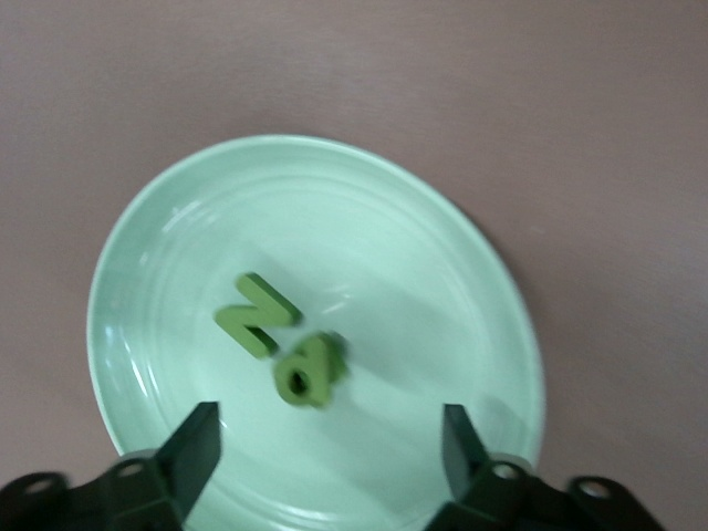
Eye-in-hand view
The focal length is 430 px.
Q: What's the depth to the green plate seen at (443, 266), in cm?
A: 16.9 cm
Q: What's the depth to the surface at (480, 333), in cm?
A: 16.9 cm
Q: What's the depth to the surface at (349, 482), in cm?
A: 20.3 cm
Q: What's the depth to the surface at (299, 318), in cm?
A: 19.4 cm
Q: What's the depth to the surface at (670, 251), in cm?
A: 15.7 cm
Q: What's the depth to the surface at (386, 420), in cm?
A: 19.3 cm
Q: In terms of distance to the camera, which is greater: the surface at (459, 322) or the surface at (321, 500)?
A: The surface at (321, 500)
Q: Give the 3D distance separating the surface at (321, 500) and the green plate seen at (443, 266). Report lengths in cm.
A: 13.0 cm
